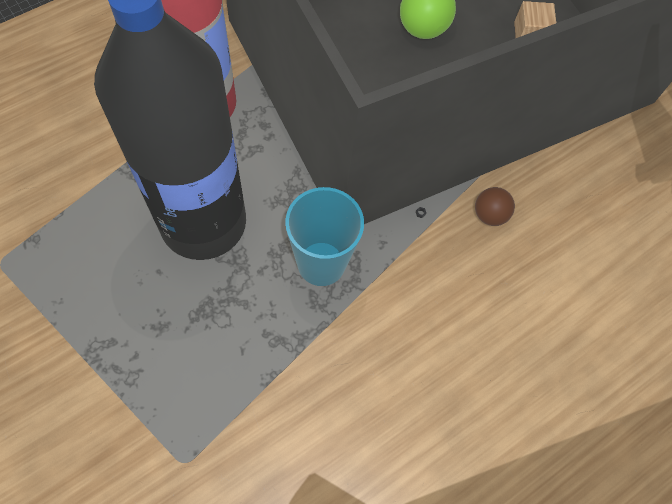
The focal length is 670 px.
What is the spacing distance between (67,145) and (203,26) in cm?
22.4

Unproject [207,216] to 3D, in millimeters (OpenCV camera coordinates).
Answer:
(-112, -31, 585)

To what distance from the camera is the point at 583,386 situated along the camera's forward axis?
63.7cm

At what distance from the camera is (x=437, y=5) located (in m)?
0.730

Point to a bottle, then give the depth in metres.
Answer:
(173, 127), 0.453 metres

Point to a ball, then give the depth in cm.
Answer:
(494,206), 66.5 cm

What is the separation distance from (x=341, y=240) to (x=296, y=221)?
0.061 meters

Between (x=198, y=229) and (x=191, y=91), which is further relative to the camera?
(x=198, y=229)

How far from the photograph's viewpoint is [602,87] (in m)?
0.657

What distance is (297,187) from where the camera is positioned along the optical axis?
0.703 m

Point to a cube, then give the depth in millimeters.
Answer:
(534, 17), 758 millimeters

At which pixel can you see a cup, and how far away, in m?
[324,233], 0.659 m

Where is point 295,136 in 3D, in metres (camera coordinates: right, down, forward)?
(-0.042, -0.121, 0.702)

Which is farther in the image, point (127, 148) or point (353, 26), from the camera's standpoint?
point (353, 26)

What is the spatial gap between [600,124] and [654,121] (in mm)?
66

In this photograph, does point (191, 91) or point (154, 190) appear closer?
point (191, 91)

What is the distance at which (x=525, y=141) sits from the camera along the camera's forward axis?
691 millimetres

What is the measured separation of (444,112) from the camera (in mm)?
550

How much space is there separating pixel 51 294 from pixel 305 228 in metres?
0.252

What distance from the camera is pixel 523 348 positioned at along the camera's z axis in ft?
2.129

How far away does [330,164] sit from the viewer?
615 millimetres
